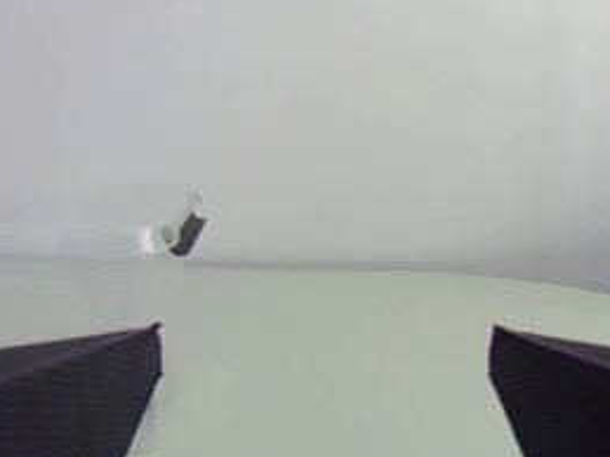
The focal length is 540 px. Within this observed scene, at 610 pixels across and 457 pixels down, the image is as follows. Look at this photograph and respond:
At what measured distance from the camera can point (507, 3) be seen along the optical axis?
28.78 inches

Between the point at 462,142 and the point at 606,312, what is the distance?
333 millimetres

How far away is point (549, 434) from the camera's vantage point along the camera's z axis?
0.078m

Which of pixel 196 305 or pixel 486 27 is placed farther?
pixel 486 27

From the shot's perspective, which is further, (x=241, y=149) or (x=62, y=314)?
(x=241, y=149)

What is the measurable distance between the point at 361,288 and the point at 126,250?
1.510 ft

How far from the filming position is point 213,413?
1.390ft

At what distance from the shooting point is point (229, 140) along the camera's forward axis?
30.81 inches

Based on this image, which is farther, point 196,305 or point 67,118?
point 67,118

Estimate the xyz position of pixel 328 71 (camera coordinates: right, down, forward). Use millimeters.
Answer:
(33, -228, 759)

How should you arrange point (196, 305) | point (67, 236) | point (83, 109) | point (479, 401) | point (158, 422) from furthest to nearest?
point (83, 109), point (196, 305), point (479, 401), point (158, 422), point (67, 236)

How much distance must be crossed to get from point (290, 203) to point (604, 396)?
2.450 ft

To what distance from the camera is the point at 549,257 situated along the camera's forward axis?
2.717 feet

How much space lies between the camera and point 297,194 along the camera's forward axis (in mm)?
802

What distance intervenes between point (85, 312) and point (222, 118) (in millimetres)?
504

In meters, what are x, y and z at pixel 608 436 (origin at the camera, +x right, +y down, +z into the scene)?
(0.041, 0.030, 0.062)

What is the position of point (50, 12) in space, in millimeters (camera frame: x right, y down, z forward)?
(-407, -335, 732)

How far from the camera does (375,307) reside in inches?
25.63

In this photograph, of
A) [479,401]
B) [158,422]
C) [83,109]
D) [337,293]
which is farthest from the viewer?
[83,109]

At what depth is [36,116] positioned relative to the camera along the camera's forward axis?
2.530 feet

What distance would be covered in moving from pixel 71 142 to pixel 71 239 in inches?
21.73

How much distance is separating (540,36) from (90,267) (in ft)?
2.416

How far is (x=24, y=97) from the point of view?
0.763 metres
